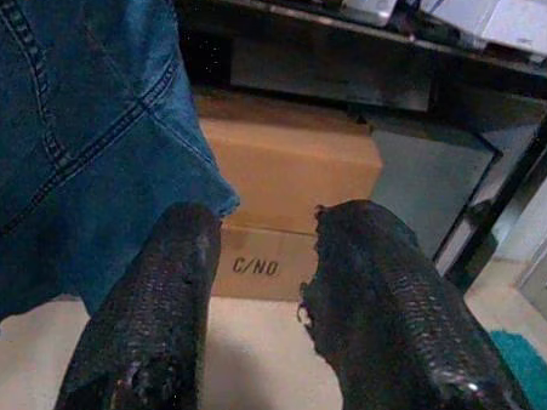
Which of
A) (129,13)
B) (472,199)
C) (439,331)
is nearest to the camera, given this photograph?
(439,331)

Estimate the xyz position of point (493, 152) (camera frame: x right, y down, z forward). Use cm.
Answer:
(52.5, -12.9, 120.8)

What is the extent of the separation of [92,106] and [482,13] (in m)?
0.804

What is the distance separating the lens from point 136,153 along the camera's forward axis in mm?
316

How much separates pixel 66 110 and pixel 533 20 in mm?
872

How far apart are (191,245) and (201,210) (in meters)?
0.013

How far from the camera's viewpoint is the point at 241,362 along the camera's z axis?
99.2 cm

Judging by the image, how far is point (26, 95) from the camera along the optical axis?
0.792 feet

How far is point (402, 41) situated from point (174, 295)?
846 mm

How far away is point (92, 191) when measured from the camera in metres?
0.312

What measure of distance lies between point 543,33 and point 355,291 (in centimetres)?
98.7

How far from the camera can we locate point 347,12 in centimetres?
83.0

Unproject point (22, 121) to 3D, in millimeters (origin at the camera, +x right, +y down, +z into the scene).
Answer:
(-136, -45, 250)

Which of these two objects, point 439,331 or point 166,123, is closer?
point 439,331

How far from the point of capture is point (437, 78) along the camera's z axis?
894mm

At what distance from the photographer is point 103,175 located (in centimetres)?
31.1

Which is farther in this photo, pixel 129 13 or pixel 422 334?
pixel 129 13

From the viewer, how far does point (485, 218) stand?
4.116 ft

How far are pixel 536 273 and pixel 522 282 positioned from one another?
0.048m

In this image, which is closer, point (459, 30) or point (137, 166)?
point (137, 166)

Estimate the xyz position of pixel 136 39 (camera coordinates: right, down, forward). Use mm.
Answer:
(-85, -102, 287)

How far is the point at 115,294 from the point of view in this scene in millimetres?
68

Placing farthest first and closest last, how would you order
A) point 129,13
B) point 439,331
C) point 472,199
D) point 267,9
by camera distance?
point 472,199, point 267,9, point 129,13, point 439,331
